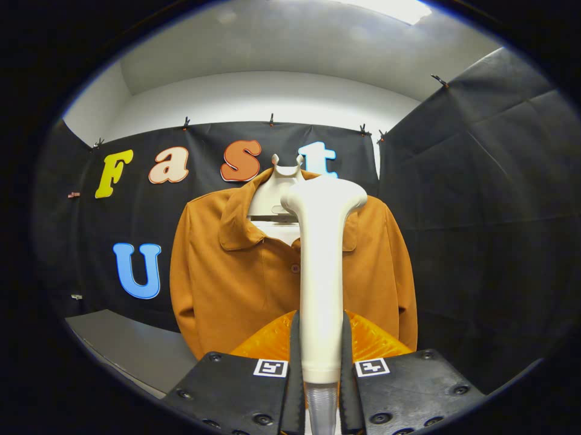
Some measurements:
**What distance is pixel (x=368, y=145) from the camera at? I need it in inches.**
Somewhere near 44.9 in.

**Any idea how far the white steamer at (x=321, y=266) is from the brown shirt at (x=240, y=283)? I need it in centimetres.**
Best guess: 19.9 cm.

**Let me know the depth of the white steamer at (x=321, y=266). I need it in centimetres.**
I'd estimate 12.8 cm.

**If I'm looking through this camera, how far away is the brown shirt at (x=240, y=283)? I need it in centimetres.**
Its depth is about 28.2 cm.

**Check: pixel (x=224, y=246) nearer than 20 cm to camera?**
No.

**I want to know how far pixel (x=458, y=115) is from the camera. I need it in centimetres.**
Somewhere near 44.3 cm.

